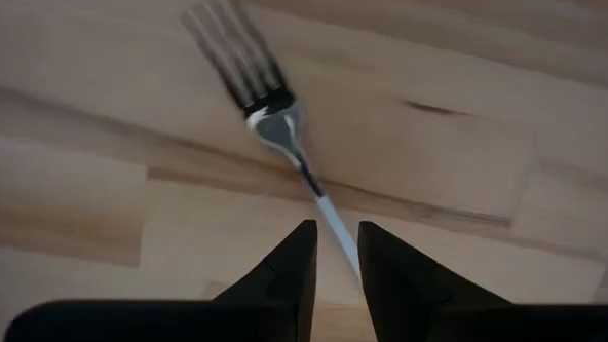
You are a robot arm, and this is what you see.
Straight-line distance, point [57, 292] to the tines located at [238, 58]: 5.0 inches.
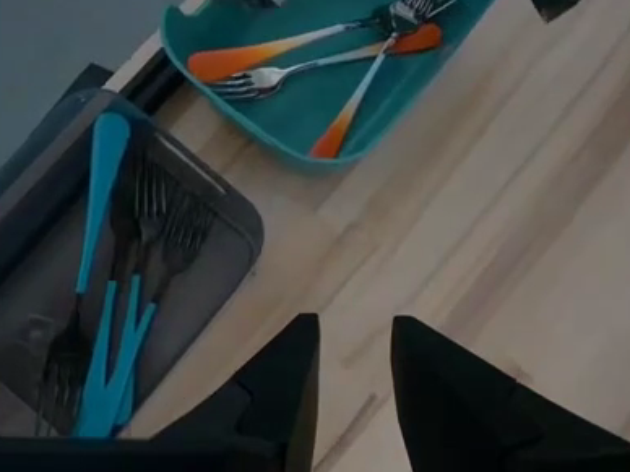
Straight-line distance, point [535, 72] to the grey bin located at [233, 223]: 9.7 inches.
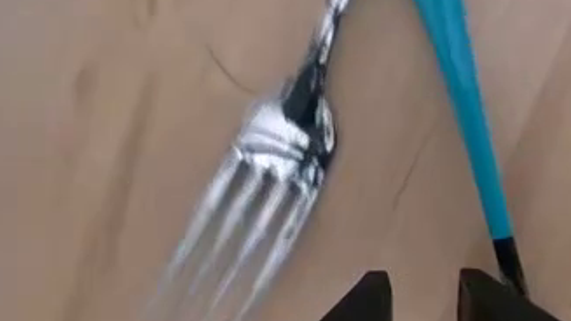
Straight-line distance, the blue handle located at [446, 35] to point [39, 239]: 4.4 inches.
